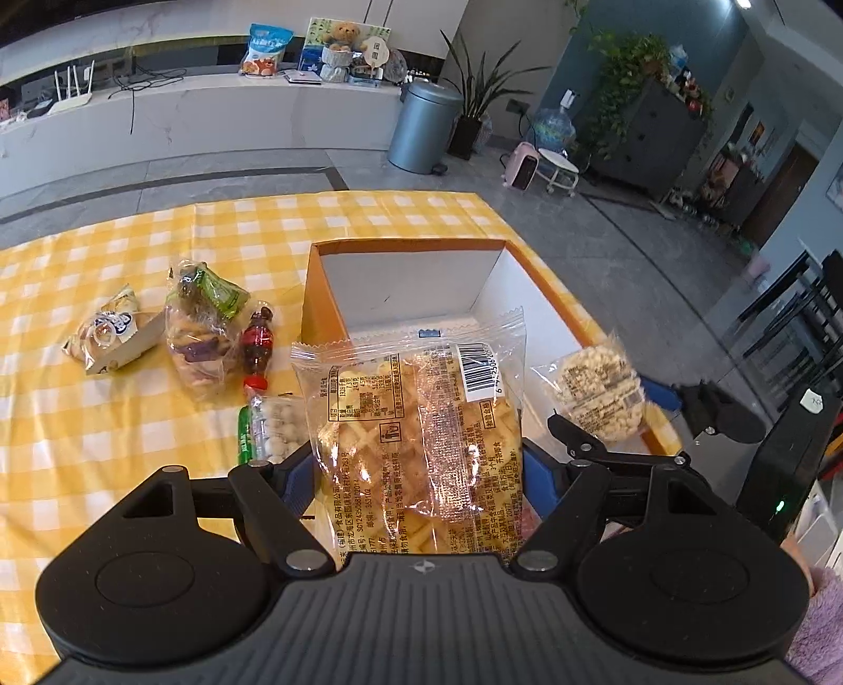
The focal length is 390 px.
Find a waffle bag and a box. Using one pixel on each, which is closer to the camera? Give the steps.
Waffle bag: pixel (414, 424), depth: about 12.7 cm
Box: pixel (367, 286), depth: about 35.4 cm
Comparison: 12.7 < 35.4
Closer to the camera: waffle bag
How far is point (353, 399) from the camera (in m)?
0.132
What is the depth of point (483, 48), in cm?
158.9
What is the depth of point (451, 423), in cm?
12.7
